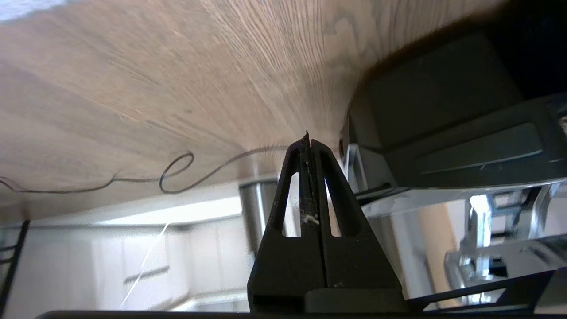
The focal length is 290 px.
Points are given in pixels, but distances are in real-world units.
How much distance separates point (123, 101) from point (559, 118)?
57.8cm

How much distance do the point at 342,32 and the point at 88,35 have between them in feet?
1.08

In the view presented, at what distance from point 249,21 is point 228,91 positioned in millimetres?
177

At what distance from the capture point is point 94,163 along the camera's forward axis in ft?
2.49

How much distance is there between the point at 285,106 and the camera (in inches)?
24.80

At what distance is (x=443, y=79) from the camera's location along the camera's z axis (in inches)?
15.17

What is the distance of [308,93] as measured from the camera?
589 millimetres

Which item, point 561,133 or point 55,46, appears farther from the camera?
point 55,46

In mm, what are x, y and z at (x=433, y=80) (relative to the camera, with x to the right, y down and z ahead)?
(209, -118, 394)

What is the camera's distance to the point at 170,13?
0.32m

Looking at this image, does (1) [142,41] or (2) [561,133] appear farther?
(1) [142,41]

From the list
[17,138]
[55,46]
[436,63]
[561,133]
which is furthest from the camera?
[17,138]

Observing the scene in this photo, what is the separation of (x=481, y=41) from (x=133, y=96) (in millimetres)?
525

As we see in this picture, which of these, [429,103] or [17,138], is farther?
[17,138]

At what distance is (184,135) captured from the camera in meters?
0.69

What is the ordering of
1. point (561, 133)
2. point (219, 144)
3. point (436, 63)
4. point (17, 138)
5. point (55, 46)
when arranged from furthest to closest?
point (219, 144) > point (17, 138) > point (436, 63) > point (55, 46) > point (561, 133)

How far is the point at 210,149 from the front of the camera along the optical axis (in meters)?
0.83

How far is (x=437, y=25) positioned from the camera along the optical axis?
439 mm

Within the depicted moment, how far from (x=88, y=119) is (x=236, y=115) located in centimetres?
28.2

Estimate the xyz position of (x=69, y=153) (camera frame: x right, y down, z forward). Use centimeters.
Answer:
(-50.2, -2.7, 67.1)

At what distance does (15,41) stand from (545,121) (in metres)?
0.55

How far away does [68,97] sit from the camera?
1.479 ft

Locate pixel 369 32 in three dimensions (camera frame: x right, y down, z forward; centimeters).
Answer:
(13.0, -20.1, 42.8)
